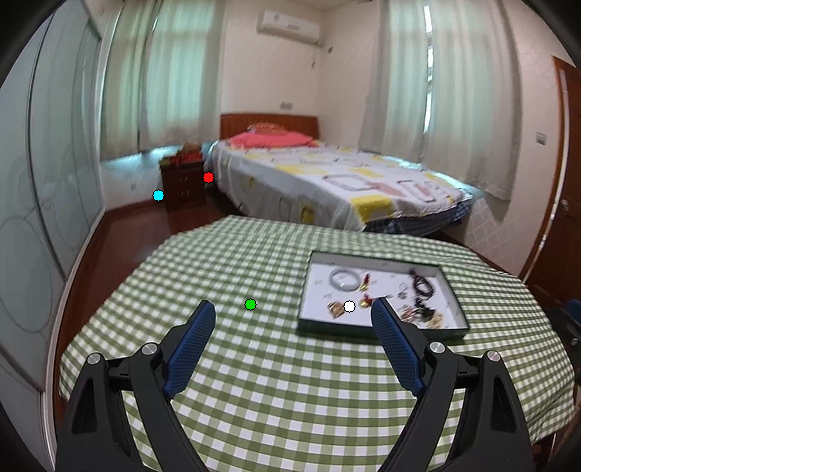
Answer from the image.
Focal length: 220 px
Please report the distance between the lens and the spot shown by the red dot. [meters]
About 2.36 m from the camera.
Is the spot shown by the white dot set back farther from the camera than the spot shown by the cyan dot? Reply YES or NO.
NO.
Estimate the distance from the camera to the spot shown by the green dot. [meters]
Roughly 0.40 m.
